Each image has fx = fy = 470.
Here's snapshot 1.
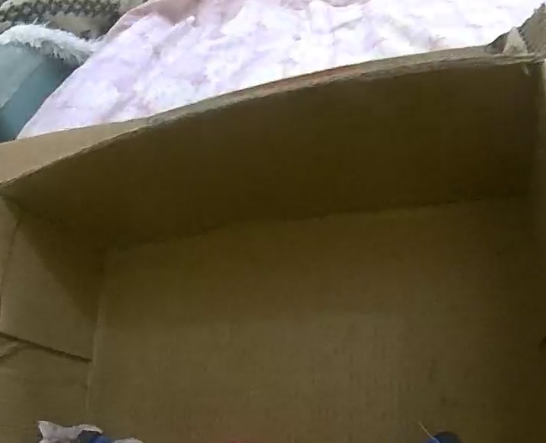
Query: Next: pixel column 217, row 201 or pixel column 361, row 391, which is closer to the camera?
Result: pixel column 361, row 391
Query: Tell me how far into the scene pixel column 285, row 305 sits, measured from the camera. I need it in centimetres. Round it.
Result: 25 centimeters
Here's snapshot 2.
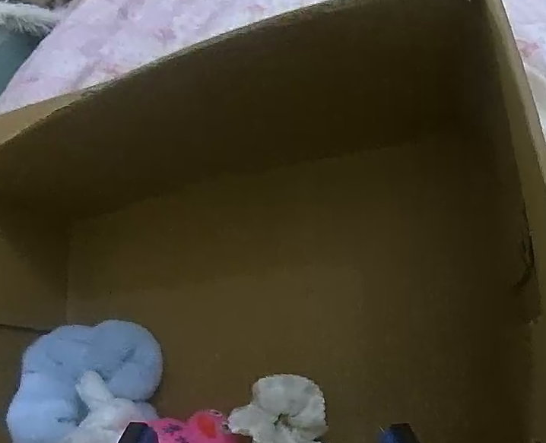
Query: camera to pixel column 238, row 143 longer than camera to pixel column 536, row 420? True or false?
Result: true
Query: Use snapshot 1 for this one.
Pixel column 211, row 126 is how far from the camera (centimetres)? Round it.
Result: 20 centimeters
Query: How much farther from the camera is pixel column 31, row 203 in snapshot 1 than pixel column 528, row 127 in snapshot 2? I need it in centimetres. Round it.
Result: 15 centimeters
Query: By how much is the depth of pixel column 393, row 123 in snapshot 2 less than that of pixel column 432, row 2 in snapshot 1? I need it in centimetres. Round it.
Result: 43 centimeters
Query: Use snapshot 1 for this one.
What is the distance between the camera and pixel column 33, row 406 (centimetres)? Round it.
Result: 23 centimeters
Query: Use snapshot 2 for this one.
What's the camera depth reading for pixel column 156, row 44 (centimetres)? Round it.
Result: 56 centimeters
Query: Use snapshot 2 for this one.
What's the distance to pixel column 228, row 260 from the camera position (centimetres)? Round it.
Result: 25 centimeters
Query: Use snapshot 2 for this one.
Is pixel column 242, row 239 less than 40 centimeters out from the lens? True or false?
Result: true
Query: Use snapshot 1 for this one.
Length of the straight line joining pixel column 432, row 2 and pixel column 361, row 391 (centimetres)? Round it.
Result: 63 centimeters
